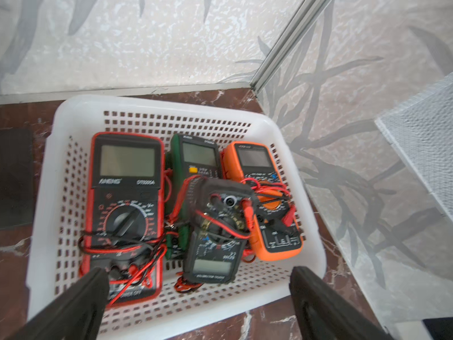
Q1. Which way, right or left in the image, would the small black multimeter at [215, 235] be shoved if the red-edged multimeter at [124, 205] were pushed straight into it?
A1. Right

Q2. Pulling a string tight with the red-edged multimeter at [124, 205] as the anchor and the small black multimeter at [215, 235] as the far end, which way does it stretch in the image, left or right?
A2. Right

